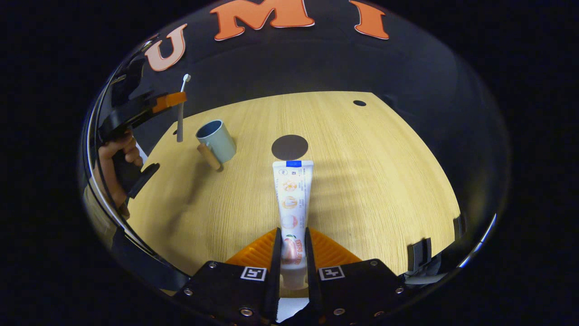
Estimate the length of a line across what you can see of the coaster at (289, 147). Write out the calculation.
Real span ~ 9.3 cm
Edge pixels: (271, 147), (308, 147)
Span in the image = 308 - 271 = 37 px
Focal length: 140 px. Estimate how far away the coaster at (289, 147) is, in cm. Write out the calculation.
Distance from the camera = focal length * real span / span in the image = 140 * 9.3 / 37 = 35.2 cm
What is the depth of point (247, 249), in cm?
9.8
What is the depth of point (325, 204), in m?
0.251
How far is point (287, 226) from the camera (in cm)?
12.2
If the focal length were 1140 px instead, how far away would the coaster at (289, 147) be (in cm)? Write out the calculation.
Distance from the camera = focal length * real span / span in the image = 1140 * 9.3 / 37 = 286.5 cm
